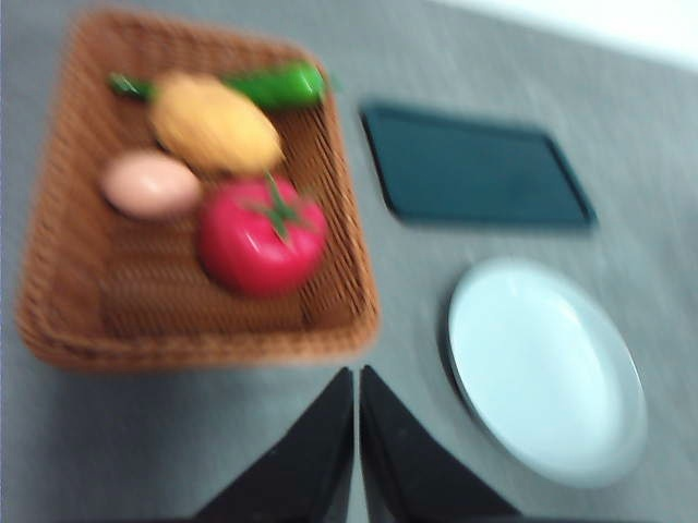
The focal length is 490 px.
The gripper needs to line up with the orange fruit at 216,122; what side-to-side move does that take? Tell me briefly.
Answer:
Close to 0.099 m left.
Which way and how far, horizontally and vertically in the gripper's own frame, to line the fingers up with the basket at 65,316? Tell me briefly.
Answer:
Shift 0.157 m left and 0.050 m down.
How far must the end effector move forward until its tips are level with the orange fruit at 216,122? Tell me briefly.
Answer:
0.254 m.
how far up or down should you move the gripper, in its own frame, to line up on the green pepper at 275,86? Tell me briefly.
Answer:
The gripper should go 0.064 m up.
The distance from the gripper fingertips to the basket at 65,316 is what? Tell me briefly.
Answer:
The fingertips are 0.212 m from the basket at 65,316.
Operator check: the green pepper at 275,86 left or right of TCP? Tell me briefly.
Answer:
For the green pepper at 275,86, it's left.
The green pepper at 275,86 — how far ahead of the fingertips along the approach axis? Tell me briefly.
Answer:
0.316 m forward.
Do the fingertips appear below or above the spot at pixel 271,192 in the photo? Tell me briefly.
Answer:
In the photo, the fingertips are below the spot at pixel 271,192.
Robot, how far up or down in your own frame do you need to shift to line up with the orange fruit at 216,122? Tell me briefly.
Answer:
Target offset 0.041 m up.
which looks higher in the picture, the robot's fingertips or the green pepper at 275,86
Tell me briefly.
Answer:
In the picture, the green pepper at 275,86 appears higher than the robot's fingertips.
